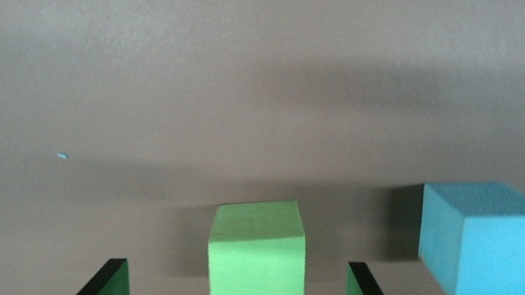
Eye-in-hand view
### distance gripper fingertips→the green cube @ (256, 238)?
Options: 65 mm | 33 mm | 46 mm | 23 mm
65 mm

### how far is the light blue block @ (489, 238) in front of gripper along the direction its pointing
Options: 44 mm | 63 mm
63 mm

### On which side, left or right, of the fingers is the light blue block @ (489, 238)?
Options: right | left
right

